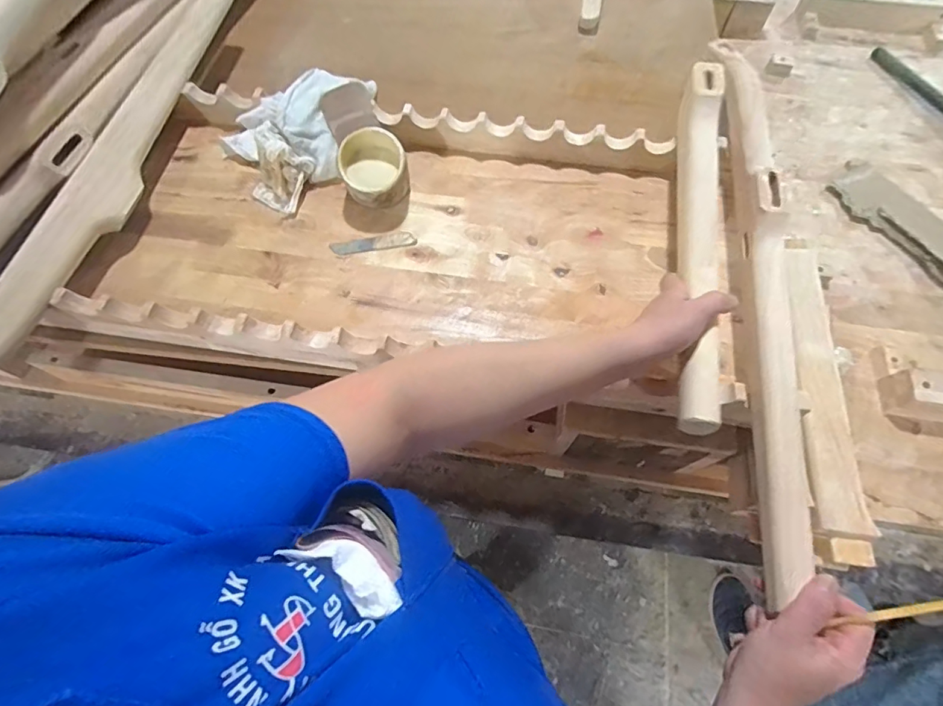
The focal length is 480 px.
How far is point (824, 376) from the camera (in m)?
0.56
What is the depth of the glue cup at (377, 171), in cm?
60.3
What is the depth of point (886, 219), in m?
0.80
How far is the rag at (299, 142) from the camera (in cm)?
64.4
